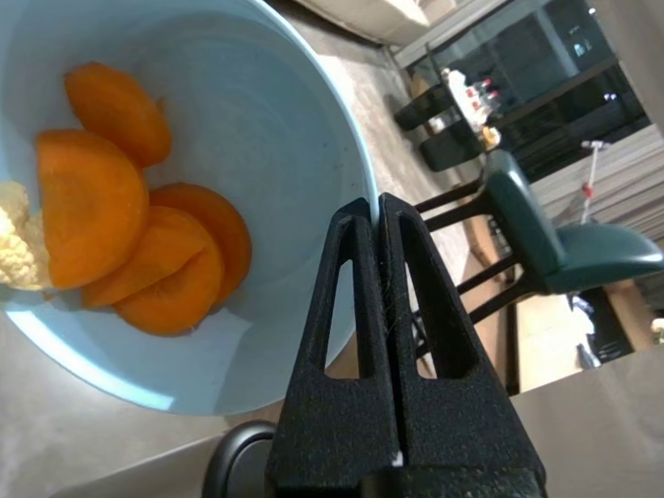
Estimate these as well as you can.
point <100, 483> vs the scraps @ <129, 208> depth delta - 0.51 m.
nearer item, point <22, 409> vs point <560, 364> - Point <22, 409>.
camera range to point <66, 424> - 0.74 m.
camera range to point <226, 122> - 0.16 m.
